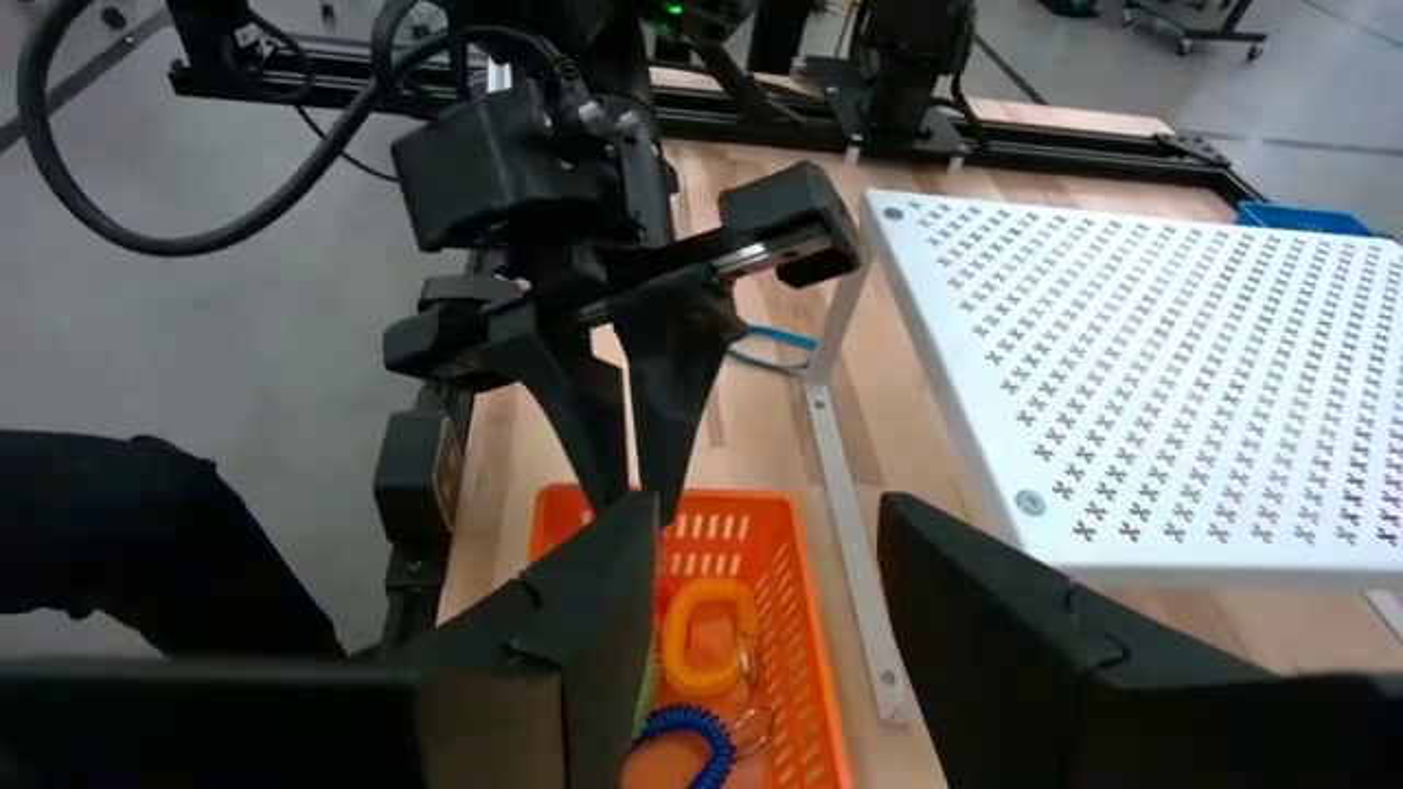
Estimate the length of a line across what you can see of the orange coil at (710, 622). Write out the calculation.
Actual size ≈ 5.0 cm
Edges: (710, 577), (710, 693)
Size in the image = 693 - 577 = 116 px
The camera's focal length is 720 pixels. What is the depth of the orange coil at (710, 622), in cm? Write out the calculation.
Distance = focal length × actual size / size in the image = 720 × 5.0 / 116 = 31.0 cm
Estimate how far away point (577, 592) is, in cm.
7.2
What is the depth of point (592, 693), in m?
0.070
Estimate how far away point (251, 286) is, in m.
1.732
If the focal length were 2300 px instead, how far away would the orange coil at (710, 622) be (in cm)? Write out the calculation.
Distance = focal length × actual size / size in the image = 2300 × 5.0 / 116 = 99.1 cm
